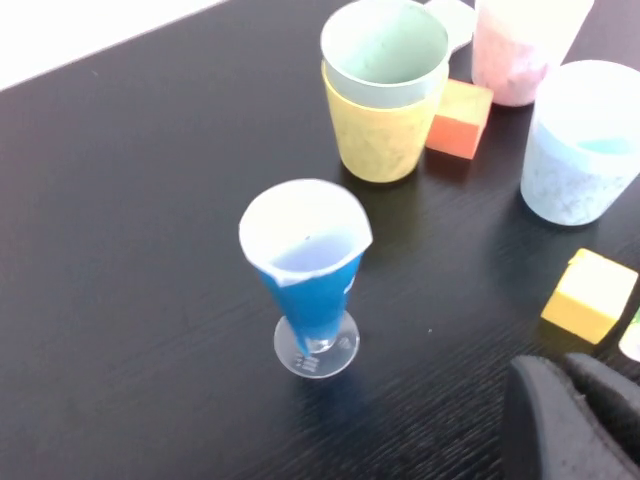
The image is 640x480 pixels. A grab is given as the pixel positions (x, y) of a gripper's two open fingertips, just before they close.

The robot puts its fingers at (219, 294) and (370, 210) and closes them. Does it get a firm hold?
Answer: Yes

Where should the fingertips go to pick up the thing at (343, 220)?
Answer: [[224, 266], [389, 253]]

